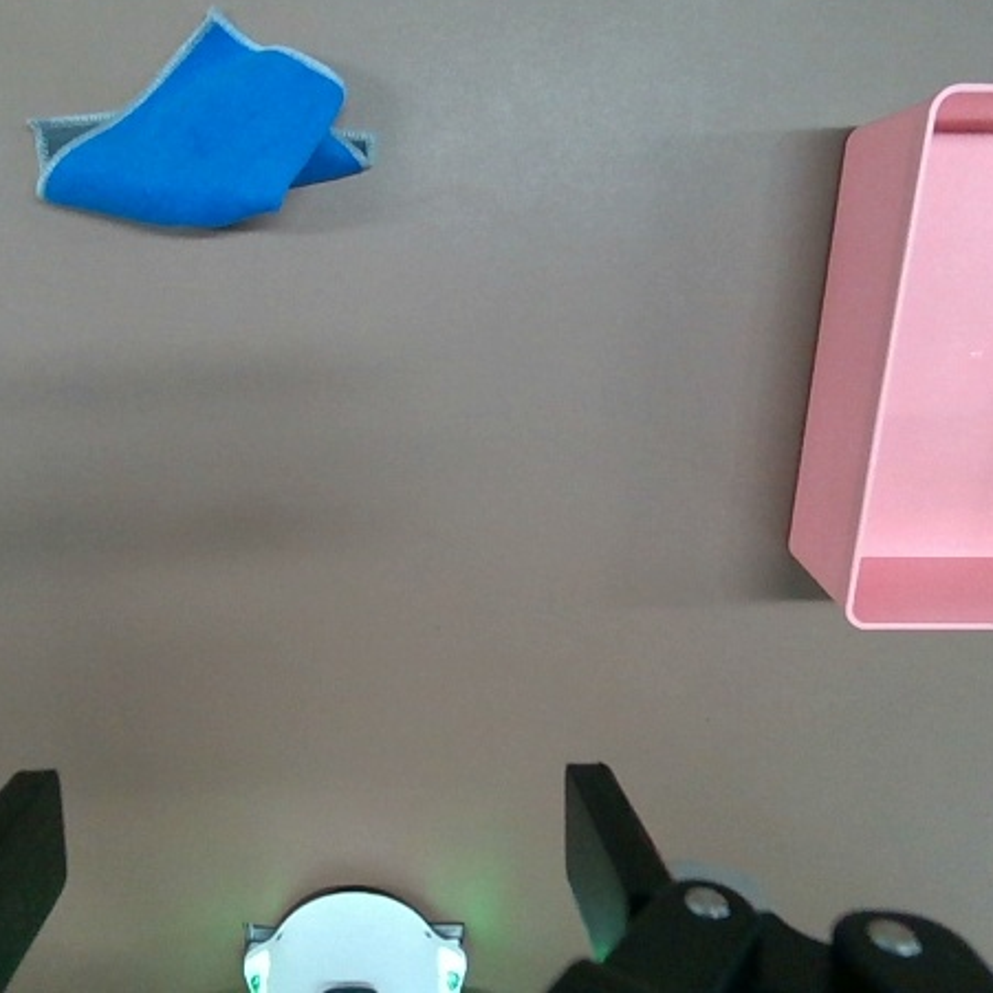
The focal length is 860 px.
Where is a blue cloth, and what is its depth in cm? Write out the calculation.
Pixel: (225, 133)
Edge pixels: (72, 206), (328, 68)
Size in pixels = sqrt((328 - 72)**2 + (206 - 68)**2) = 291 px
True size ~ 18.3 cm
Depth = focal length * true size / size in pixels = 860 * 18.3 / 291 = 54.1 cm
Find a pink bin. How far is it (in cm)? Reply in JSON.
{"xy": [934, 492], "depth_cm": 61.6}
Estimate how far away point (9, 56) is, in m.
0.544
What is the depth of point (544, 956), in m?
0.732
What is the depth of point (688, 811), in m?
0.692
